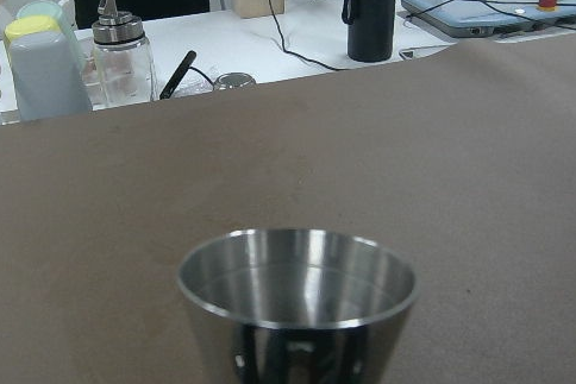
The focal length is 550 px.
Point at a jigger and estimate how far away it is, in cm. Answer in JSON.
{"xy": [296, 310], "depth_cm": 21.1}
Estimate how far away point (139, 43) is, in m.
0.566
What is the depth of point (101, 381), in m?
0.256
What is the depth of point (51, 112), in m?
0.547
